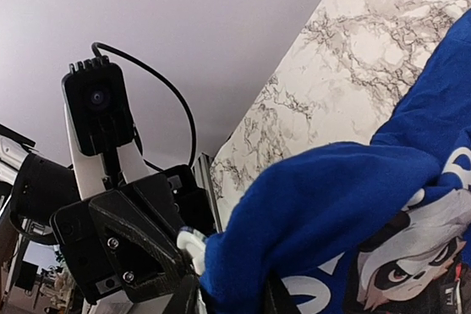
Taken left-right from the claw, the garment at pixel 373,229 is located 0.05 m right.
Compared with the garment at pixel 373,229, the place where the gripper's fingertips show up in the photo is lower.
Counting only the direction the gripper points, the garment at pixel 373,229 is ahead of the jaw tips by 0.01 m.
